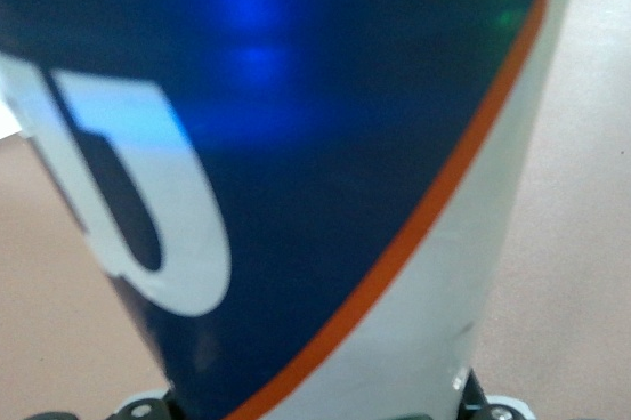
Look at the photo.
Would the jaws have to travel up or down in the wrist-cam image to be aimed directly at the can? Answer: Up
